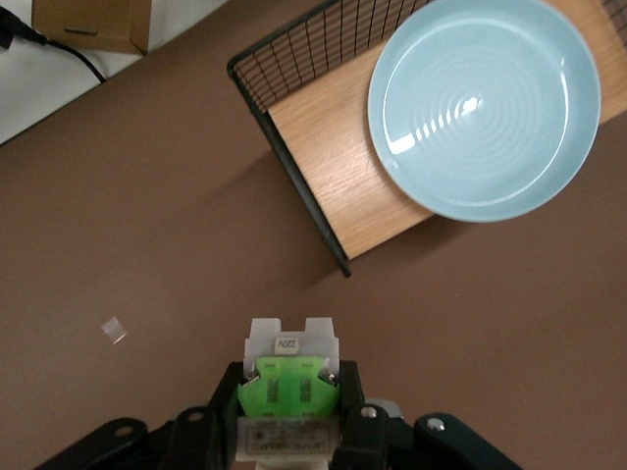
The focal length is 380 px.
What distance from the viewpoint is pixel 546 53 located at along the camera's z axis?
31.6 cm

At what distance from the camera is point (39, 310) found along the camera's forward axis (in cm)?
51.1

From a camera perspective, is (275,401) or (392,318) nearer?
(275,401)

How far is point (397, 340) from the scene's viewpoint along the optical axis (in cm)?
49.6

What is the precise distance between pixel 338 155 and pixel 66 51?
1.356ft

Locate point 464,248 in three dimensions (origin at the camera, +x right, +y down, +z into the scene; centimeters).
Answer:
(19.5, 1.8, 48.8)

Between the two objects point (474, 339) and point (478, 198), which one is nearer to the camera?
point (478, 198)

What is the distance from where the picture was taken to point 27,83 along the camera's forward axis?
495 millimetres

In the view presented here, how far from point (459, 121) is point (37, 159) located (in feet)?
1.710

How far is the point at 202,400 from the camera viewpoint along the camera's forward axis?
0.509 meters

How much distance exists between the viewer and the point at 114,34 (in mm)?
456

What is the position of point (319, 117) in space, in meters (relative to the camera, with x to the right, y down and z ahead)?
(0.005, -0.101, 0.327)

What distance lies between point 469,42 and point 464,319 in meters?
0.330

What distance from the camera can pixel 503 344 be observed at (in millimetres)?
491

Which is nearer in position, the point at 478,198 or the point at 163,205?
the point at 478,198

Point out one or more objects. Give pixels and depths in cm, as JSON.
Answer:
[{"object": "green electrical component", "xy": [289, 377], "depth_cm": 13.7}]

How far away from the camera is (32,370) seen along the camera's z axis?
1.690 ft

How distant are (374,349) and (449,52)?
356mm
